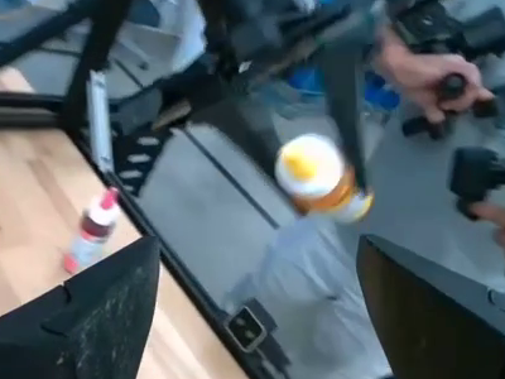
How far does the TCP still need to travel forward to reach the level of the white cap @ (309, 164)? About 3.1 inches
Please say if the white cap @ (309, 164) is on the left or right of the tool. Right
